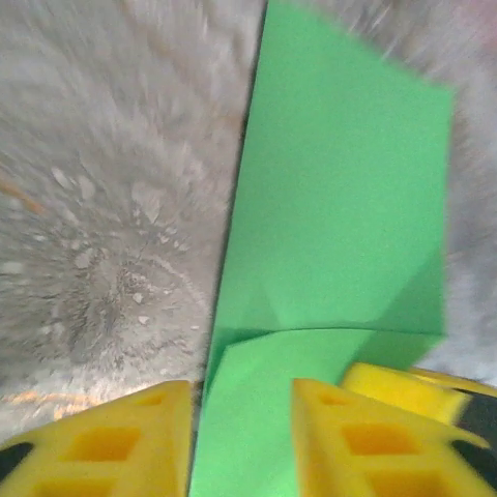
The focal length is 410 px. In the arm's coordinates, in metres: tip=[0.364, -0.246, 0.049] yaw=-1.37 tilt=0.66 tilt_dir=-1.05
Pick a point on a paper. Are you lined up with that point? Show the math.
Paper: pixel (334, 251)
Going straight down, the gripper lands at: (172, 346)
Gap right in the picture ≈ 0.067 m
Gap up in the picture ≈ 0.018 m
Picture right, in the arm's axes = (cos(yaw), sin(yaw)) = (cos(-1.37), sin(-1.37)) = (0.199, -0.980)
Picture up, in the arm's axes = (-sin(yaw), cos(yaw)) = (0.980, 0.199)
Move = gap right × picture right + gap up × picture up = 0.067 × (0.199, -0.980) + 0.018 × (0.980, 0.199) = (0.031, -0.062) m
Goal = tip + move = (0.364, -0.246) + (0.031, -0.062) = (0.395, -0.308) m
Distance to move = √(0.031² + (-0.062)²) = 0.069 m
Lined up (within 0.02 m)? 0.069 ≥ 0.02, so no
